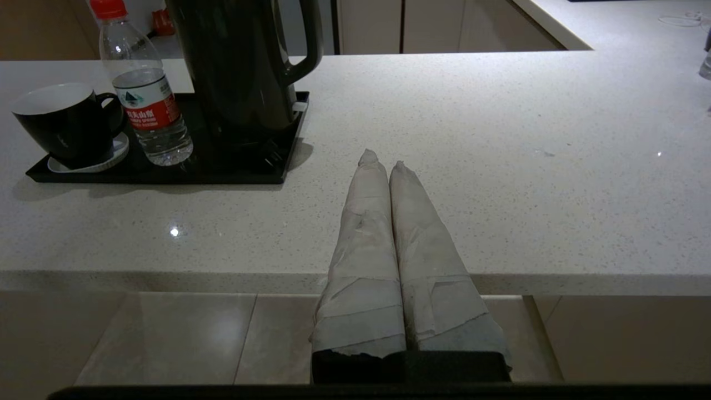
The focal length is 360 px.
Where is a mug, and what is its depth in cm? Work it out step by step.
Position in the image: (63, 115)
Endpoints: (61, 84), (82, 167)
Size in pixels = √((82 − 61)² + (167 − 84)²) = 86 px
Physical size ≈ 10.6 cm
Depth = focal length × physical size / size in pixels = 360 × 10.6 / 86 = 44.4 cm
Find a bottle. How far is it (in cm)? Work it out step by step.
Position in the image: (126, 49)
Endpoints: (115, 90), (163, 69)
Size in pixels = √((163 − 115)² + (90 − 69)²) = 52 px
Physical size ≈ 5.9 cm
Depth = focal length × physical size / size in pixels = 360 × 5.9 / 52 = 40.8 cm
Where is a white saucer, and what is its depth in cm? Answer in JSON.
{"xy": [55, 165], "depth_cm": 46.2}
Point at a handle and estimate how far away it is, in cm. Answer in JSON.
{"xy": [297, 71], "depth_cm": 48.4}
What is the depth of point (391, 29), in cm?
175.1
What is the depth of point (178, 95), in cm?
59.7
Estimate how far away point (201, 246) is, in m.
0.373
